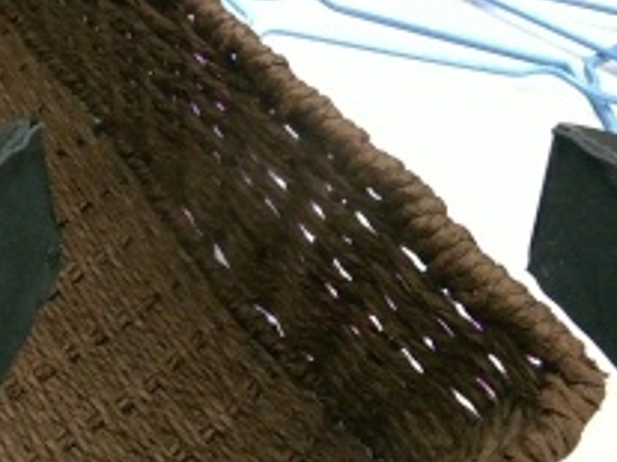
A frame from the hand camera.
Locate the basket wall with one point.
[344, 147]
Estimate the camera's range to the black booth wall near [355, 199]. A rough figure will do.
Not in the image.
